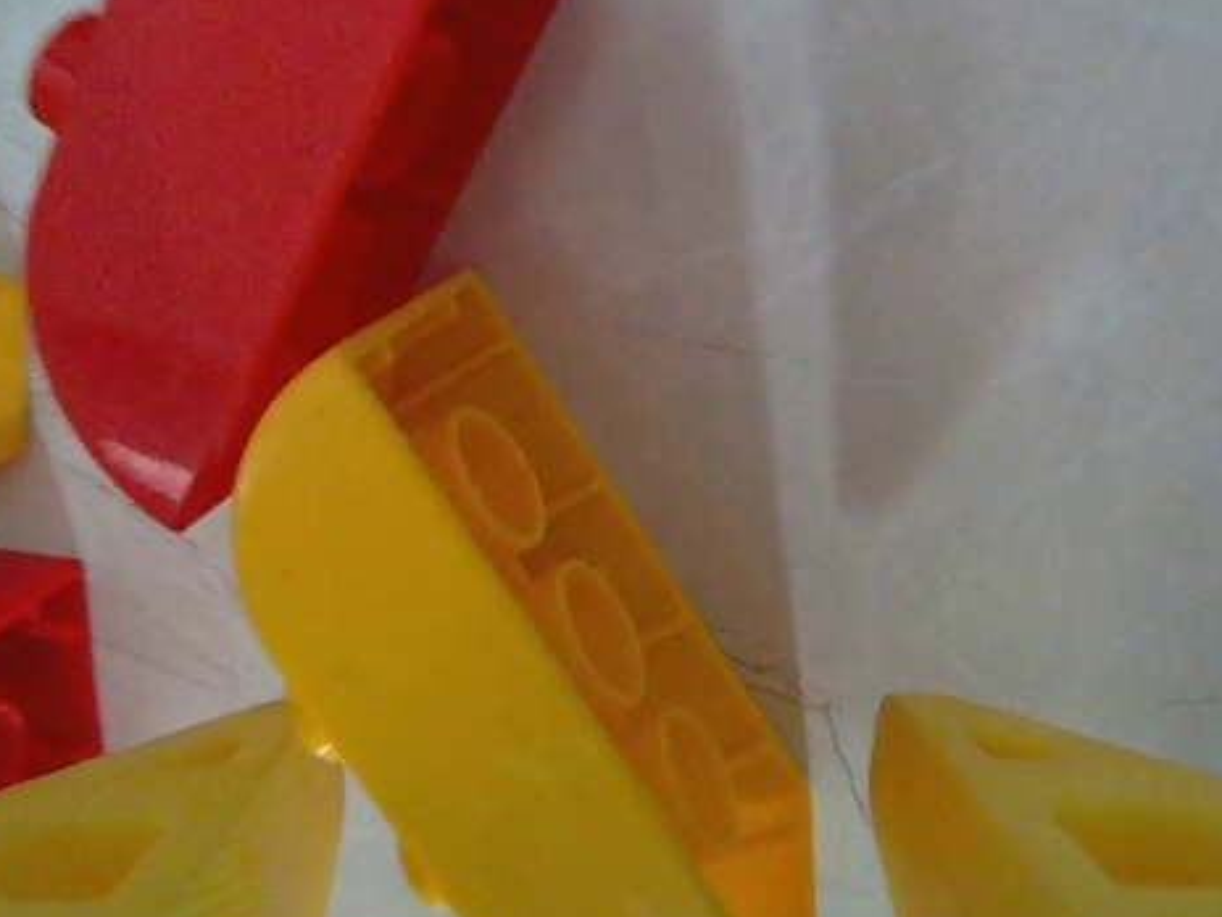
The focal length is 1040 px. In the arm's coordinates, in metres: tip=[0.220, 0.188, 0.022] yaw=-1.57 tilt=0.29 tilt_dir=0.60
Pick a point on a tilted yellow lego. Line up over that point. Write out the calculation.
Tilted yellow lego: pixel (451, 623)
Spot straight below the gripper: (602, 752)
Gap right in the picture ≈ -0.006 m
Gap up in the picture ≈ 0.023 m
Picture right, in the arm's axes = (cos(yaw), sin(yaw)) = (cos(-1.57), sin(-1.57)) = (0.001, -1.000)
Picture up, in the arm's axes = (-sin(yaw), cos(yaw)) = (1.000, 0.001)
Move = gap right × picture right + gap up × picture up = -0.006 × (0.001, -1.000) + 0.023 × (1.000, 0.001) = (0.023, 0.006) m
New position = tip + move = (0.220, 0.188) + (0.023, 0.006) = (0.243, 0.194) m
Distance to move = √(0.023² + 0.006²) = 0.024 m
Lined up already (within 0.02 m)? 0.024 ≥ 0.02, so no
